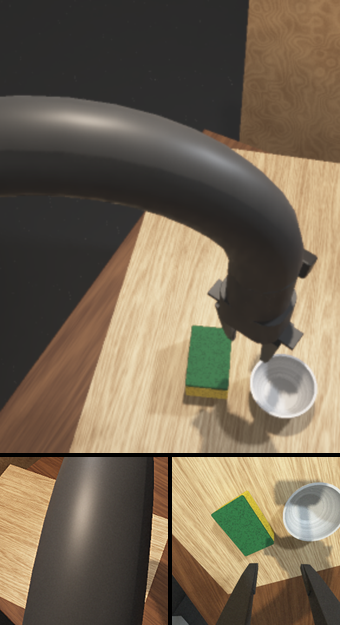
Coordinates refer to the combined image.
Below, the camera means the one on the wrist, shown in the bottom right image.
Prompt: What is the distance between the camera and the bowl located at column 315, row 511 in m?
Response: 0.201 m

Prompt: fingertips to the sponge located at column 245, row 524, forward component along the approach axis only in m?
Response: 0.078 m

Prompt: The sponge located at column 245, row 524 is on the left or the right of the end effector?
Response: Left

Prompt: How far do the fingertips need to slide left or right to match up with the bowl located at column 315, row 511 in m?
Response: 0.066 m right

